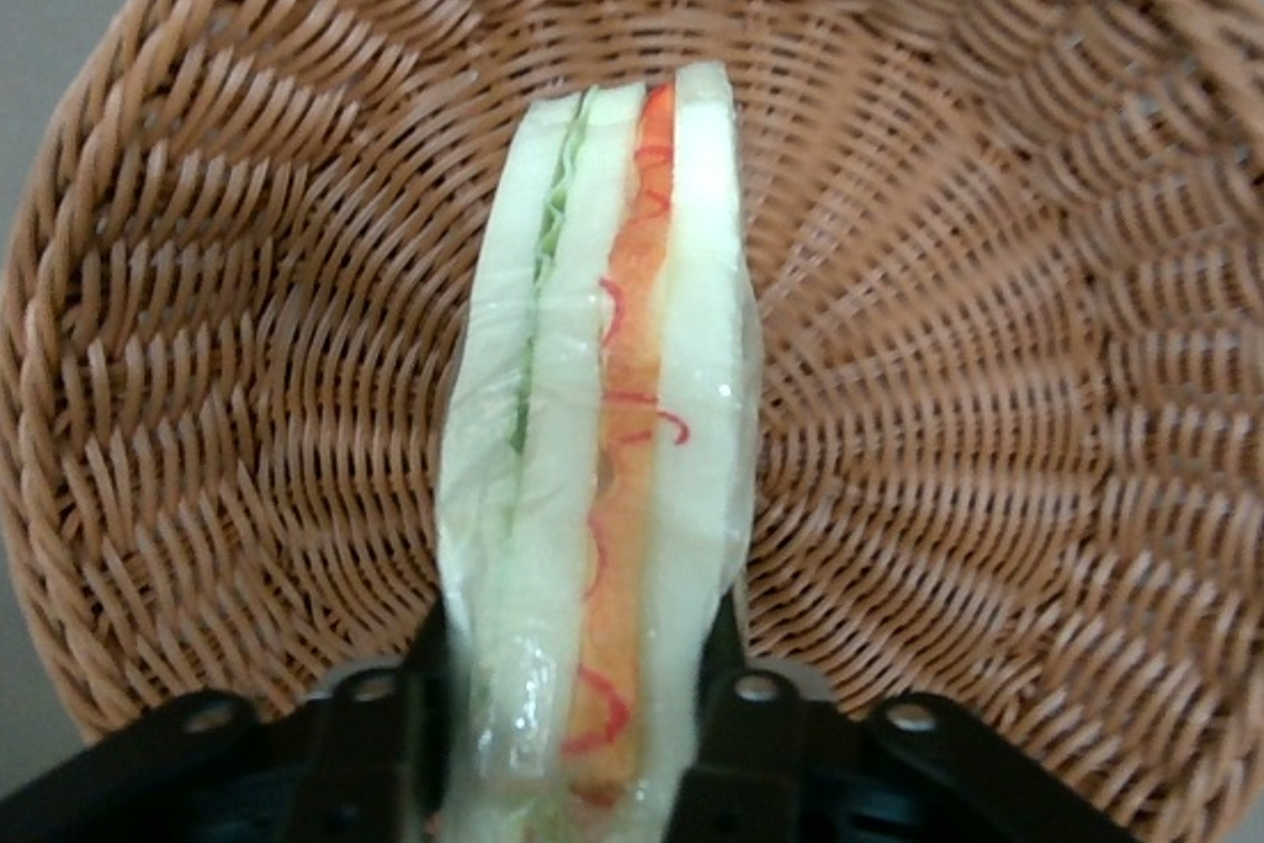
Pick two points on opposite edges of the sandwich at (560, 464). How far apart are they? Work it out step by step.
Real span ≈ 5.0 cm
Edges: (441, 461), (753, 471)
Span in pixels = sqrt((753 - 441)^2 + (471 - 461)^2) = 312 px
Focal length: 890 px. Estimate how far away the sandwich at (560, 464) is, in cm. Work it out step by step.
Depth = focal length * real span / span in pixels = 890 * 5.0 / 312 = 14.3 cm
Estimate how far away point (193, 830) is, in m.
0.10
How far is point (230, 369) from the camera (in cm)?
22.0
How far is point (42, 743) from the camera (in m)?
0.26
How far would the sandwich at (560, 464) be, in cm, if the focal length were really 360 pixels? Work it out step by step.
Depth = focal length * real span / span in pixels = 360 * 5.0 / 312 = 5.8 cm
